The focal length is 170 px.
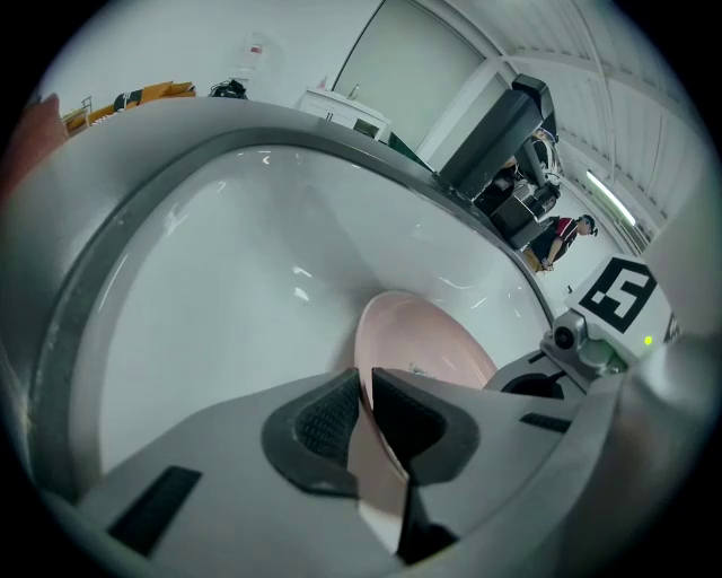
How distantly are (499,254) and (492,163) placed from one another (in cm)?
13.5

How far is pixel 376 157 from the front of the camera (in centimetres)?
11.4

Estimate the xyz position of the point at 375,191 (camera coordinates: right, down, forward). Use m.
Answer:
(0.011, -0.081, 0.132)

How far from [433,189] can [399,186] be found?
0.120ft

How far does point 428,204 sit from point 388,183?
0.048 metres

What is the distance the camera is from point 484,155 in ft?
0.418

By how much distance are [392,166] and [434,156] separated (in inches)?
124.11

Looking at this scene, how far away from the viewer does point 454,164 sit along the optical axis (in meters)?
0.154

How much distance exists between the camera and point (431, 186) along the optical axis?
14.2 centimetres

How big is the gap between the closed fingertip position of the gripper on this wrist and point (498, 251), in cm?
24.4

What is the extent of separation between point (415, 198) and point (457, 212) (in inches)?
2.21

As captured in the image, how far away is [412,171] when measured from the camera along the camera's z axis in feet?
0.464

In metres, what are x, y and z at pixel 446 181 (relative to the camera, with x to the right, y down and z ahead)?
(0.097, -0.123, 0.165)

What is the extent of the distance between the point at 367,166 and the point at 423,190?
5.8 centimetres

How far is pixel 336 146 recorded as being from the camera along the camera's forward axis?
101mm

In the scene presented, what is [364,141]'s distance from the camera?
13.6 cm

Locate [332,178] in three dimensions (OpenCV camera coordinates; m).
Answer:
(-0.022, -0.083, 0.117)

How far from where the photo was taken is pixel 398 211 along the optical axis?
0.488ft

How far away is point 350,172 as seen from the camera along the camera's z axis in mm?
117
